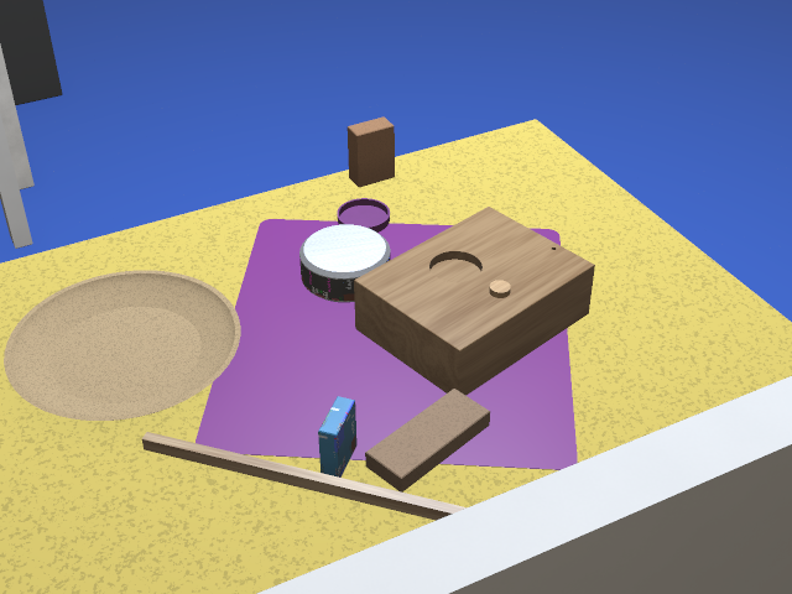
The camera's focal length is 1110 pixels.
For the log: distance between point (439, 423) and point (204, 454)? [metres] ~0.185 m
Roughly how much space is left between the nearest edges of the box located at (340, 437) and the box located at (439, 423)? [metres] ~0.014 m
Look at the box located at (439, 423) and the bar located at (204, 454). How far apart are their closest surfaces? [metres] ~0.008 m
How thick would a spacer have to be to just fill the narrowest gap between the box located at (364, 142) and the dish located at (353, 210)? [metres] ~0.035 m
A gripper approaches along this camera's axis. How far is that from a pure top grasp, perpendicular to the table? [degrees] ~52 degrees
